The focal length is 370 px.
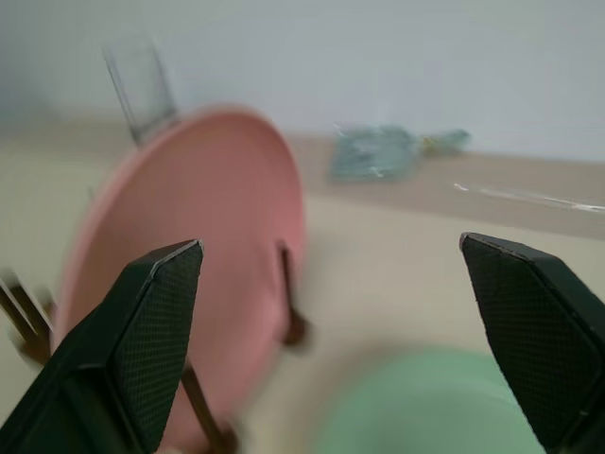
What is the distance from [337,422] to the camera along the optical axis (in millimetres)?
243

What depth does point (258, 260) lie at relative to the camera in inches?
11.39

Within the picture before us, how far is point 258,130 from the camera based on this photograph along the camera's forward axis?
24.0cm

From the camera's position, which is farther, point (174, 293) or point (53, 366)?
point (174, 293)

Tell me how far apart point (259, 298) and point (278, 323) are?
0.03 meters

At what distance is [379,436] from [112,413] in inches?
8.55

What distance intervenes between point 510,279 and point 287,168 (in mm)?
216

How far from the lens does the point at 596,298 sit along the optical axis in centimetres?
6.5

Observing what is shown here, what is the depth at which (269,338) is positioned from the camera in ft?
0.97

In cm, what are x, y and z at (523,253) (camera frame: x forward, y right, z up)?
(7.8, 4.8, -0.6)

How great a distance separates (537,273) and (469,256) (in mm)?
27

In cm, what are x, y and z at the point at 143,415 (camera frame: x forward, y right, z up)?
(6.5, -2.7, -3.4)

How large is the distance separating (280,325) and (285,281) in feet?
0.12

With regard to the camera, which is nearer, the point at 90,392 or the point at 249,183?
the point at 90,392

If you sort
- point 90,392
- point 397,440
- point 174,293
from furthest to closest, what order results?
1. point 397,440
2. point 174,293
3. point 90,392

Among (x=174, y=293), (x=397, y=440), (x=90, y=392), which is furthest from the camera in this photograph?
(x=397, y=440)

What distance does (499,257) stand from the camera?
0.08 m

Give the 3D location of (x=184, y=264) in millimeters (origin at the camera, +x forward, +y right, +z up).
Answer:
(89, -27, -9)

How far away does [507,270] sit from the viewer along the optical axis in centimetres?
8.0

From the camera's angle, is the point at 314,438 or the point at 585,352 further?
the point at 314,438

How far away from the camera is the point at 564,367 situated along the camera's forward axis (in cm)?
6.4

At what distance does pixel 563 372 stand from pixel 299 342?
24.9cm

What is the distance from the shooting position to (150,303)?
0.226 feet
